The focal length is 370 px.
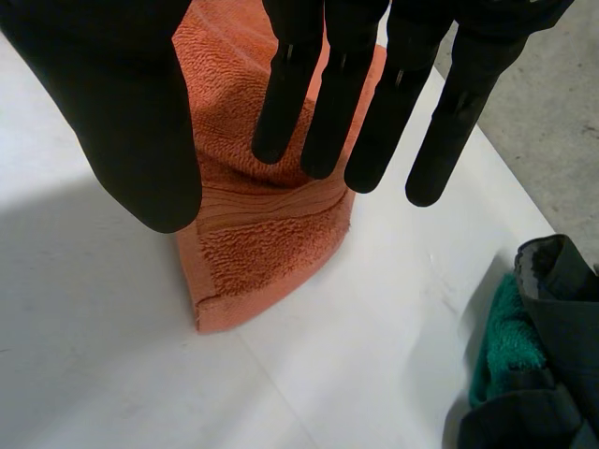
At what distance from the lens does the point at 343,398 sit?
179 mm

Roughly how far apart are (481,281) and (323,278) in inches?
7.21

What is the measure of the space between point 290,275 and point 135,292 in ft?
0.214

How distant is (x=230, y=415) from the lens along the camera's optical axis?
143 millimetres

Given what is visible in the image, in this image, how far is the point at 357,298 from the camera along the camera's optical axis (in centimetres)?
21.8

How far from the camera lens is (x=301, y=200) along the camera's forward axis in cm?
17.1

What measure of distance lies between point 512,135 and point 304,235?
510 mm

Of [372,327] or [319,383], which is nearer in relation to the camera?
[319,383]

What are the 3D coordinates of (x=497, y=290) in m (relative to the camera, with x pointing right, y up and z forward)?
(0.178, -0.061, 0.324)

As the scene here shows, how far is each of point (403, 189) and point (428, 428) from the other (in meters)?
0.183

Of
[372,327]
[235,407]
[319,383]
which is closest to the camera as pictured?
[235,407]

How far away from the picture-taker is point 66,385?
118mm

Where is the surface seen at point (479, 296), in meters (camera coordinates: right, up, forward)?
(0.153, -0.062, 0.305)

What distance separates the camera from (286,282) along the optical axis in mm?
169

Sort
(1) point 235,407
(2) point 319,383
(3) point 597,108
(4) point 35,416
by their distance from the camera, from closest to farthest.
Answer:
(4) point 35,416 → (1) point 235,407 → (2) point 319,383 → (3) point 597,108

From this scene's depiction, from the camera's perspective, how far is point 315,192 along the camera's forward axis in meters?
0.176

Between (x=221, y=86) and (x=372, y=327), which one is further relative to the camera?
(x=372, y=327)

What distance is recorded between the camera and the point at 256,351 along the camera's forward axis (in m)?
0.163

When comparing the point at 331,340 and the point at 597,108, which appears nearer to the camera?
the point at 331,340

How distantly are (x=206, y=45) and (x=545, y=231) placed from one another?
1.730 ft

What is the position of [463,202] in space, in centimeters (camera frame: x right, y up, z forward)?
(17.3, 2.0, 38.0)

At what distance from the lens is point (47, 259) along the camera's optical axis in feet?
0.429

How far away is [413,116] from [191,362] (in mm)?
371
